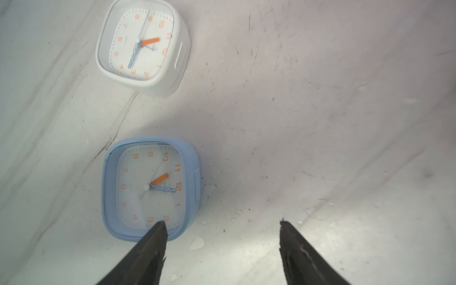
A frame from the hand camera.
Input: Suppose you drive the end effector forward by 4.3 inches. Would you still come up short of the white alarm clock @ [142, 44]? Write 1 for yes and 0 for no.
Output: 1
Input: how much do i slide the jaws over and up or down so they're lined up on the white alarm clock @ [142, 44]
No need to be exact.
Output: Left by 4 inches; up by 4 inches
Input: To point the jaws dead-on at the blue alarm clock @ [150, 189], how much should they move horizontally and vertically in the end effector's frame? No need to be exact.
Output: Left by 3 inches; down by 1 inch
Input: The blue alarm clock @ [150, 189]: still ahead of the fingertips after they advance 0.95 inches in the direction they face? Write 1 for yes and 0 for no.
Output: 1
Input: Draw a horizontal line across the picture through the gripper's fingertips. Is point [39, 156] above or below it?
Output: Above
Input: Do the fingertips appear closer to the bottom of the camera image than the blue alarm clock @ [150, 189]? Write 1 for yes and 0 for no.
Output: 1
